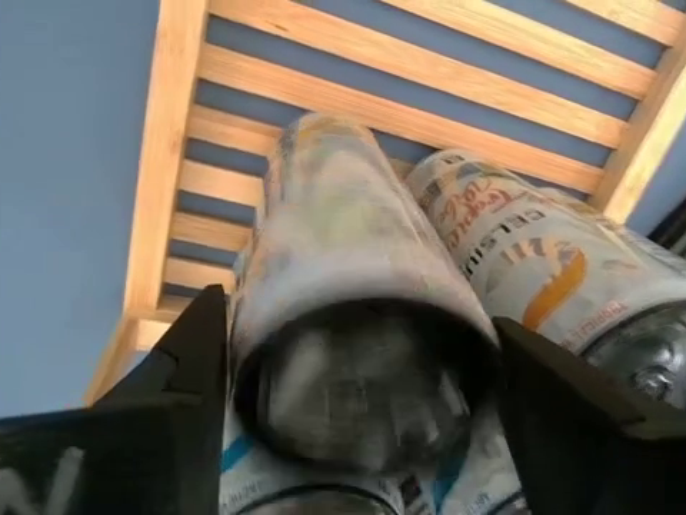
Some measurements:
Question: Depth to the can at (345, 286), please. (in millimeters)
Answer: 85 mm

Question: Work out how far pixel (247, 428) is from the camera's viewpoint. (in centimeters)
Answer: 9.2 cm

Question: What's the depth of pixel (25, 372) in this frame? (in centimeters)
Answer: 26.6 cm

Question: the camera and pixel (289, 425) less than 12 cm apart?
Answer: Yes

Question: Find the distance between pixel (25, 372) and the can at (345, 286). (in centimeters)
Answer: 26.4 cm

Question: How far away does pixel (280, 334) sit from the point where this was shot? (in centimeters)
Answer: 8.9 cm

